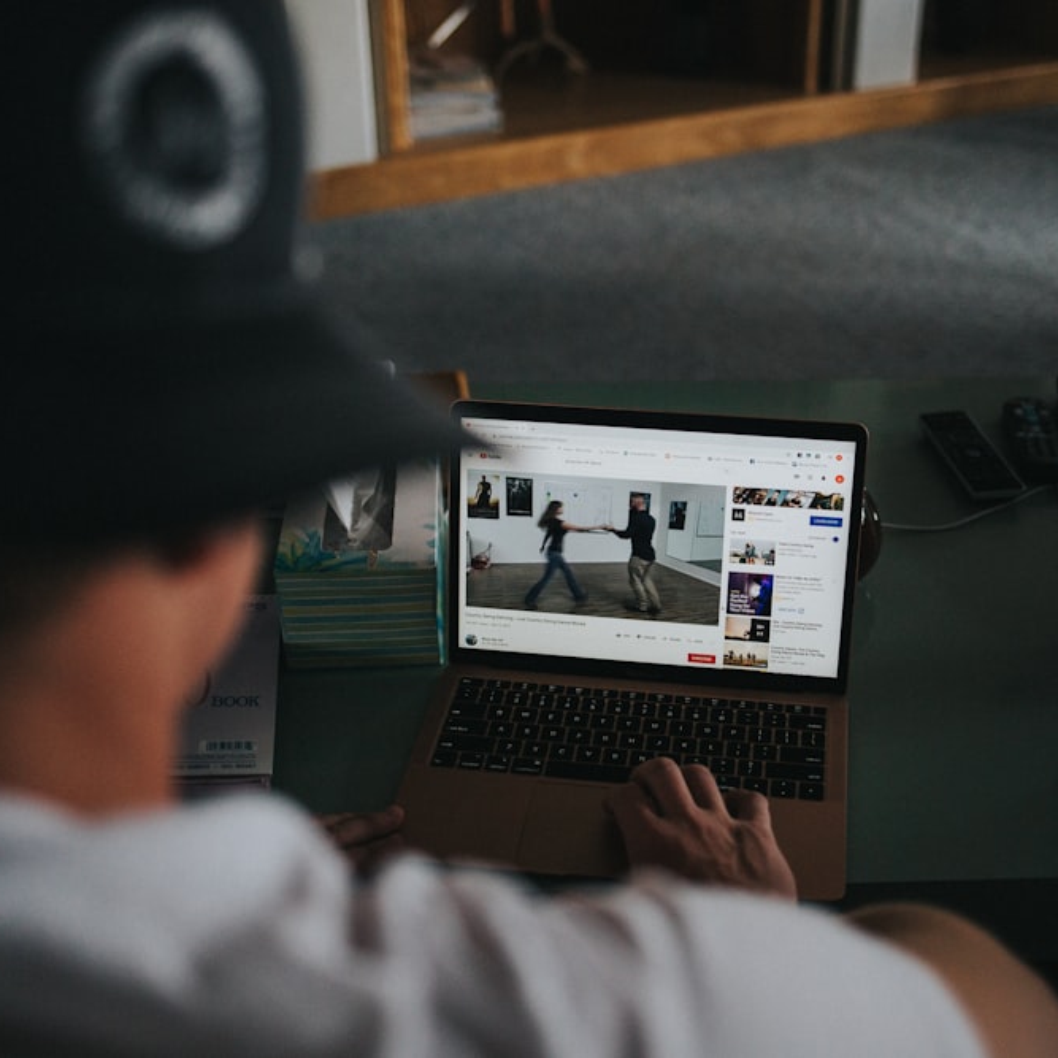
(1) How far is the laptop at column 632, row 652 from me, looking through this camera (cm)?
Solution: It's roughly 151 centimeters from the lens.
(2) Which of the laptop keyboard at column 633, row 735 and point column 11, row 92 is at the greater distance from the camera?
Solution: Farther: the laptop keyboard at column 633, row 735
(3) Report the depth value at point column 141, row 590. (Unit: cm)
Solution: Depth: 88 centimeters.
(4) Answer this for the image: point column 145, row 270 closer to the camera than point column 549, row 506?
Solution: Yes
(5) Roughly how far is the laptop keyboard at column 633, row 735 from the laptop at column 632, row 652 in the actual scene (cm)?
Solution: I'd say 8 centimeters.
